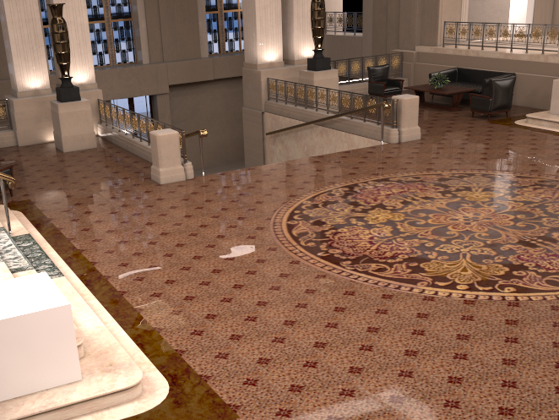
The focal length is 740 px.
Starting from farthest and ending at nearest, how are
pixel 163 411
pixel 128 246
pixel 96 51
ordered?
pixel 96 51
pixel 128 246
pixel 163 411

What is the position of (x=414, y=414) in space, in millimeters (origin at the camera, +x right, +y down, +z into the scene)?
(993, 1502, 5437)

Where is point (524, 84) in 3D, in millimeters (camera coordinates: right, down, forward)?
(5415, -2727, 17413)

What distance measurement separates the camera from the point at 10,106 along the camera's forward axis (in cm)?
1590

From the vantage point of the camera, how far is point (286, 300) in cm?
751

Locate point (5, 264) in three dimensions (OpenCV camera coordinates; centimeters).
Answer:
(-283, 56, 748)

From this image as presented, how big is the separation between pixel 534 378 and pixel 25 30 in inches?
518

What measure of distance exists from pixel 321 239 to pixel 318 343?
2.85 meters

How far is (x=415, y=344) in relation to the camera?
6.51 metres

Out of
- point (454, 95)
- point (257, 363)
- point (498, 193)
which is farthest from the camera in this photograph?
point (454, 95)

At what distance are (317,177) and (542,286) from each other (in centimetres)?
515

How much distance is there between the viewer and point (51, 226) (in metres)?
10.2

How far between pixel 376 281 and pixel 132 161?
724cm

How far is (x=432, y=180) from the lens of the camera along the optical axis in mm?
11777

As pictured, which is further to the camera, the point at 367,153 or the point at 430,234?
the point at 367,153

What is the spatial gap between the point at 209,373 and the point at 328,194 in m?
5.54

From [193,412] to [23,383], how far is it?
134 centimetres

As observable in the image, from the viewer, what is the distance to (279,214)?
10383 mm

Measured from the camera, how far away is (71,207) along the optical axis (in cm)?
1110

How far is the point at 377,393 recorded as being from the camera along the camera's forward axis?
5734 millimetres

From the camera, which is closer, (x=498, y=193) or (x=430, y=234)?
(x=430, y=234)

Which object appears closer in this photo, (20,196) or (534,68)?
(20,196)

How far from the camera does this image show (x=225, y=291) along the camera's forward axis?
7788 millimetres
